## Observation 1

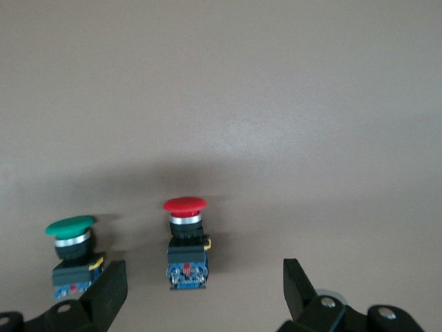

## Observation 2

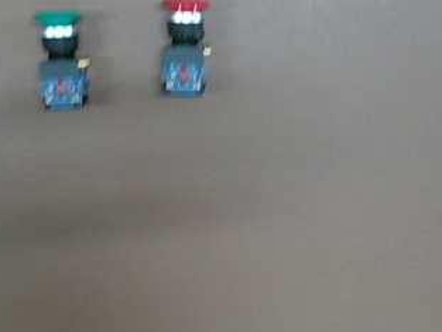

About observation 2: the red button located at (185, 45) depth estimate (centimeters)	44.8
